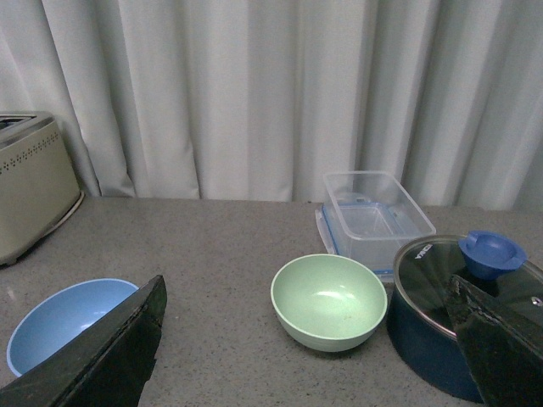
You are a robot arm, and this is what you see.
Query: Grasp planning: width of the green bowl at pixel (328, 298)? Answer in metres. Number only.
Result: 0.128
